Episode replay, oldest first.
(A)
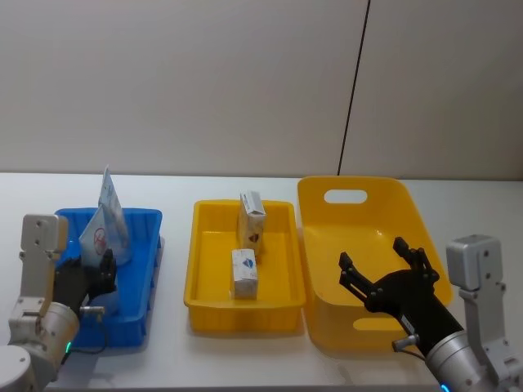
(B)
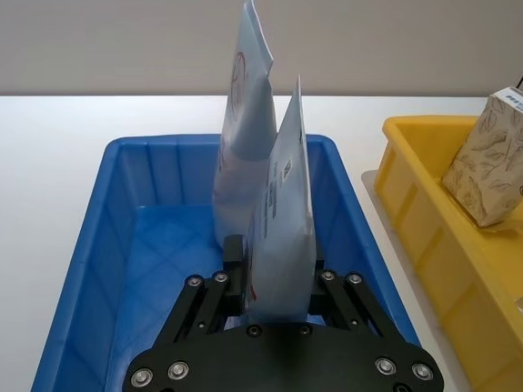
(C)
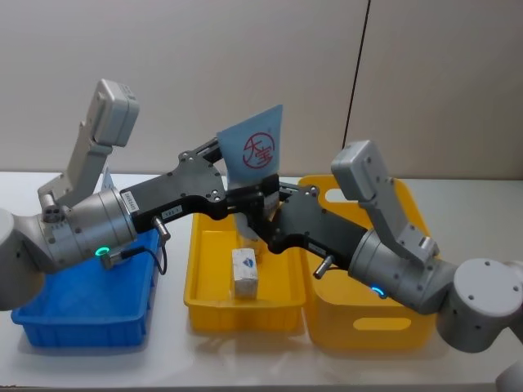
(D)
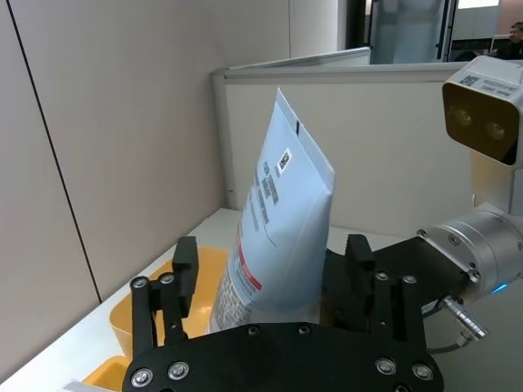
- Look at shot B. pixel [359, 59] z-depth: 17.6in
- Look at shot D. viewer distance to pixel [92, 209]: 22.3in
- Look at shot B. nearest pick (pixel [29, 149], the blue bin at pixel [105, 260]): the blue bin at pixel [105, 260]
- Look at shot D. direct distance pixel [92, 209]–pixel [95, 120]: 5.5in
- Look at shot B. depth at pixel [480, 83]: 19.5in
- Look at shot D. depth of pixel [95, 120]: 22.0in
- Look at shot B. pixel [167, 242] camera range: 12.2in
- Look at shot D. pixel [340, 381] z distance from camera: 4.4in
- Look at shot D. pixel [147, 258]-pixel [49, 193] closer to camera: pixel [49, 193]
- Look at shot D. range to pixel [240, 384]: 4.3in
